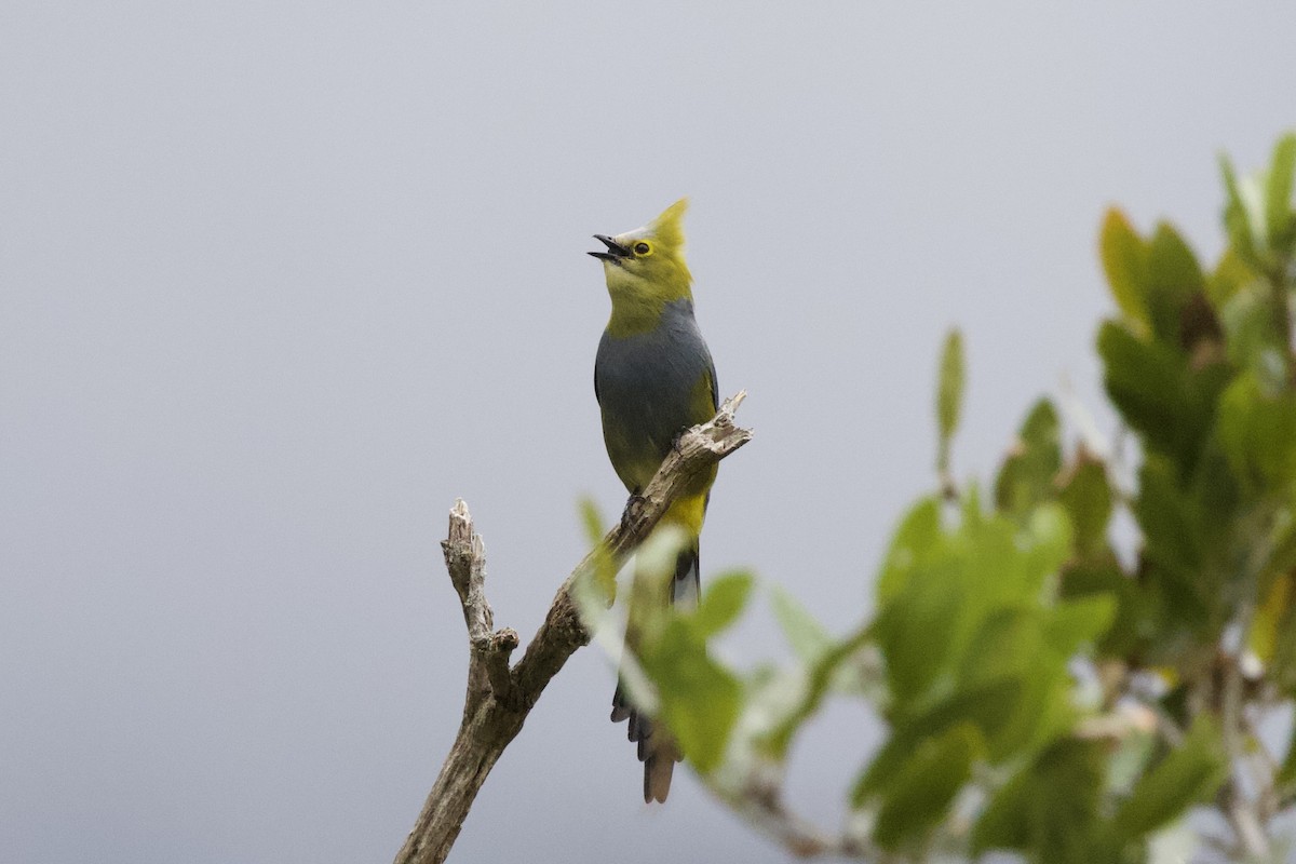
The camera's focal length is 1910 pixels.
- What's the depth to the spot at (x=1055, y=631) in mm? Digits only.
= 370
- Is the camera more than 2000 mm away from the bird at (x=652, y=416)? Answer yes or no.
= no
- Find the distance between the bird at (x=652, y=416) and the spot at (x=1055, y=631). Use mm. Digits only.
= 365
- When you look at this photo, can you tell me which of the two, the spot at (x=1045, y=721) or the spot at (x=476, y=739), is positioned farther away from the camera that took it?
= spot at (x=476, y=739)
